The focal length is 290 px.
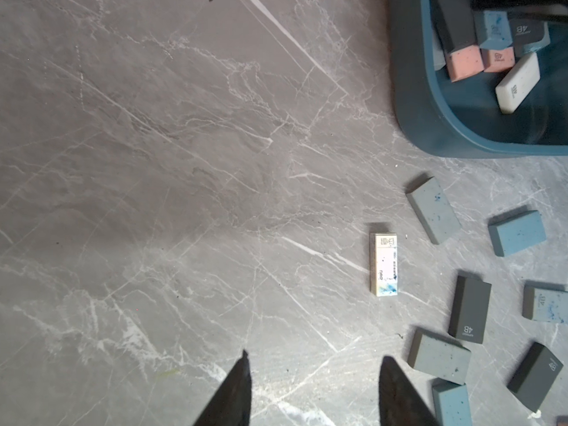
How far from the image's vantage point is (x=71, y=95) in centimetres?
20.5

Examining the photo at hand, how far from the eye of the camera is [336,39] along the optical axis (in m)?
0.22

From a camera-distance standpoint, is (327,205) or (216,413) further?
(327,205)

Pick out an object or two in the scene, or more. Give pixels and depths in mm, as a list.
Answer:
- white eraser (385, 264): 206 mm

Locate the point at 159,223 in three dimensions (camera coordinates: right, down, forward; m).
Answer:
(-0.081, 0.006, 0.206)

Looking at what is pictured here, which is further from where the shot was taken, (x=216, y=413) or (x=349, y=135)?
(x=349, y=135)

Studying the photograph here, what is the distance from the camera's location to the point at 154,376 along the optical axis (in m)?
0.20

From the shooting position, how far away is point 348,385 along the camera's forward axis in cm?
21.1

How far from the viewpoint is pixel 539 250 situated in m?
0.23

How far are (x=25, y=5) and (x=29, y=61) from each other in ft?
0.11

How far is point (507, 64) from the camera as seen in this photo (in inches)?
8.67

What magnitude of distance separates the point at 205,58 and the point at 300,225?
12.9 centimetres

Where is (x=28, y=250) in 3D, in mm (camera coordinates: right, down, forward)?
(-154, 21, 199)

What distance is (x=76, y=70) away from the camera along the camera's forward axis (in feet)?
0.67

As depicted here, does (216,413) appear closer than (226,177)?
Yes

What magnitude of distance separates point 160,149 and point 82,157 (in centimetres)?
4.7

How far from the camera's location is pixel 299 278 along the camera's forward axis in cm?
21.2

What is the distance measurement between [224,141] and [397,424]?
0.18 metres
